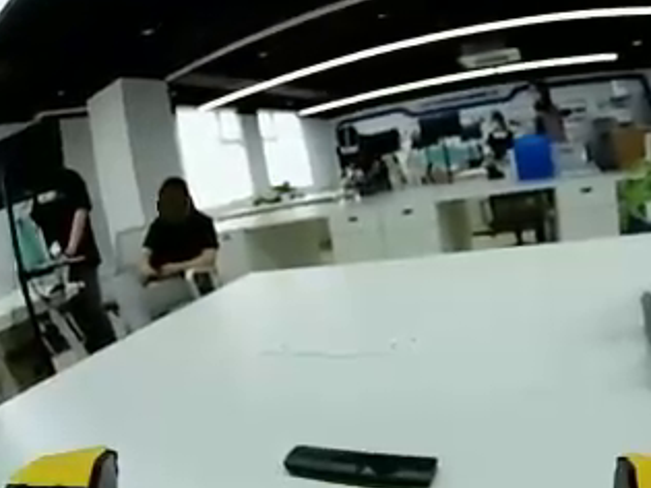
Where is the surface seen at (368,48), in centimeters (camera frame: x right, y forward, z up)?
(43.3, 428.6, 208.0)

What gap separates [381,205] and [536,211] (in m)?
1.346

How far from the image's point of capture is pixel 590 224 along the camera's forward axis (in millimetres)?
2249

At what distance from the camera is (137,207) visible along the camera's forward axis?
11.718ft

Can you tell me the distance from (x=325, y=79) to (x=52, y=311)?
4.119 meters

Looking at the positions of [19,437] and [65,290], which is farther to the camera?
[65,290]

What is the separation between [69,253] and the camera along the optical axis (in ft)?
7.211

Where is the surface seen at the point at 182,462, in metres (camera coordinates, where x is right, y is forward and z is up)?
(-0.167, 0.434, -0.247)

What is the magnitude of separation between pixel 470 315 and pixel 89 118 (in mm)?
4084

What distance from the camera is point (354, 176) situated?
3.725 meters

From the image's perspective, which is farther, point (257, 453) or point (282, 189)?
point (282, 189)

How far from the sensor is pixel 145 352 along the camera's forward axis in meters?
0.838

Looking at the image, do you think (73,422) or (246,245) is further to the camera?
(246,245)

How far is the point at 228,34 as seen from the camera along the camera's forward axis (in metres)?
3.300

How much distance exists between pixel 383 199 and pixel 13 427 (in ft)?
9.208

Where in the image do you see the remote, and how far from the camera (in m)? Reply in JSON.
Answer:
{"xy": [360, 468], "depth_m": 0.359}

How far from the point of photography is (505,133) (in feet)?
14.533

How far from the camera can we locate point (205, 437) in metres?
0.485
